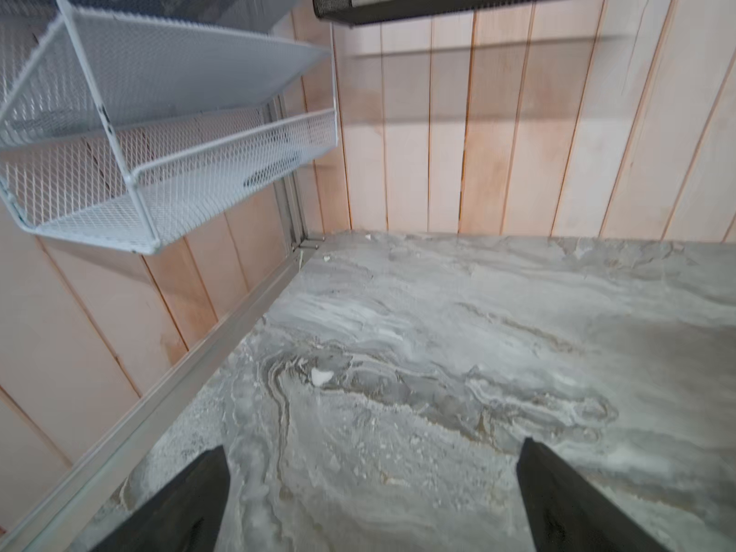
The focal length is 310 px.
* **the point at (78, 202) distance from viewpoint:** 25.7 cm
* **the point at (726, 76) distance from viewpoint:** 33.9 cm
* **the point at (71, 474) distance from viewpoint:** 25.2 cm
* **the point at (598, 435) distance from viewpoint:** 20.3 cm
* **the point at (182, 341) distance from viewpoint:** 36.2 cm
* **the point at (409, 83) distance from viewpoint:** 42.7 cm
